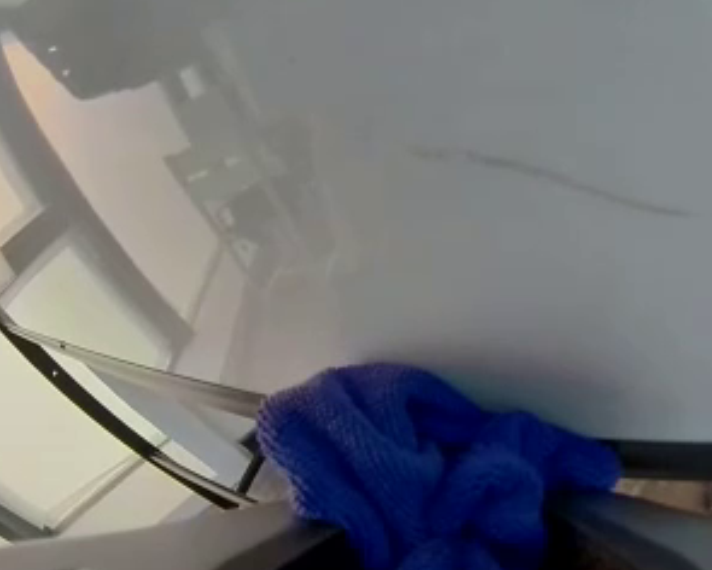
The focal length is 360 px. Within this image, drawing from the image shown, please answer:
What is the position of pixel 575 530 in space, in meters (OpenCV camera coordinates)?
(0.046, 0.057, 0.062)

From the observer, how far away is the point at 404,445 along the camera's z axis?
0.082 meters

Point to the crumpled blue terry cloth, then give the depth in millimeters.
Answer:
(413, 491), 77 millimeters

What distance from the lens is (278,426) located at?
0.287ft

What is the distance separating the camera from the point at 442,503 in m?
0.075

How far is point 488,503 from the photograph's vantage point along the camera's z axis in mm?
71

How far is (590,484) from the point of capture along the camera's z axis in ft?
0.250

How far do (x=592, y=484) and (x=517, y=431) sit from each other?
0.087 ft

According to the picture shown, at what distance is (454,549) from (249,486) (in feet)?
3.879

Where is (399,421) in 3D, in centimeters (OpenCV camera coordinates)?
(1.0, 3.3, 8.6)

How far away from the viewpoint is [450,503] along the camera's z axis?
0.243ft

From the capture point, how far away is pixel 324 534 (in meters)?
0.071

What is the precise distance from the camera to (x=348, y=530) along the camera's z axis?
0.245 feet

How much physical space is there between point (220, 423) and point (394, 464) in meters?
1.255
